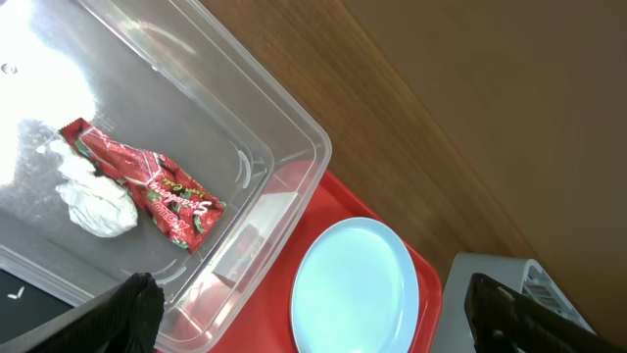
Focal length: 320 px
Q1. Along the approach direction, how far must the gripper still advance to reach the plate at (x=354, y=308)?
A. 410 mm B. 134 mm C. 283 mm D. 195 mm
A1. D

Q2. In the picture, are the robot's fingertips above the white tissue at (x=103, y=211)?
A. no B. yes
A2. A

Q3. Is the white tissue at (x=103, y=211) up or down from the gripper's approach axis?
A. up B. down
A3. B

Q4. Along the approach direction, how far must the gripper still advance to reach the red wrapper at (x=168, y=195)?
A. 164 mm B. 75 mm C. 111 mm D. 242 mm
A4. A

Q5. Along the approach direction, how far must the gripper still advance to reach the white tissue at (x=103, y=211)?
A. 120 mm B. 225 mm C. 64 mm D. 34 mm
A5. A

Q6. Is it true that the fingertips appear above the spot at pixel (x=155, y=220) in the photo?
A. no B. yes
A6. A

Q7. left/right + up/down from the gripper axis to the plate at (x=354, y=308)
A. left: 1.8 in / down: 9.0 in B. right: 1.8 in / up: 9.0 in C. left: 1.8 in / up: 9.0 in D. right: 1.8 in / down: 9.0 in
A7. D

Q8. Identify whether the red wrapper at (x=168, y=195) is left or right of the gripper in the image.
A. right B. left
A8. B

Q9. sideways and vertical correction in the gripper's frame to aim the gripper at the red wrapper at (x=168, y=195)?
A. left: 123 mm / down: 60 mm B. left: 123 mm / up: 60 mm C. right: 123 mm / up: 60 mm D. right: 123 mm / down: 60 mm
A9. A

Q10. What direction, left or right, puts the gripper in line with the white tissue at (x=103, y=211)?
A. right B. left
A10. B

